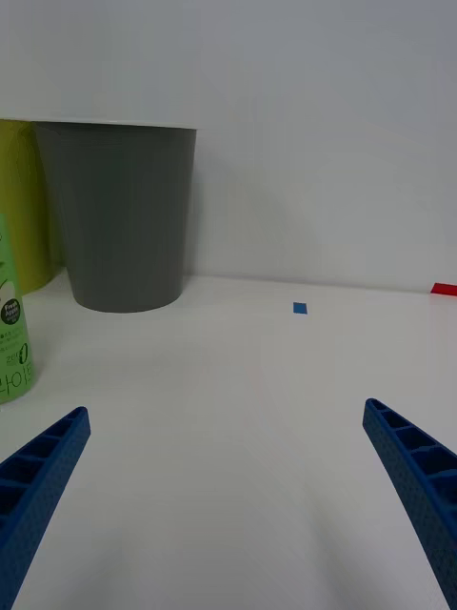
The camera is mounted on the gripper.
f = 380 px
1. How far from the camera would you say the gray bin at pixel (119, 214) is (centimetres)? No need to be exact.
roughly 43 centimeters
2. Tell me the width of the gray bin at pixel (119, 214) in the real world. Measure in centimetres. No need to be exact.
roughly 17 centimeters
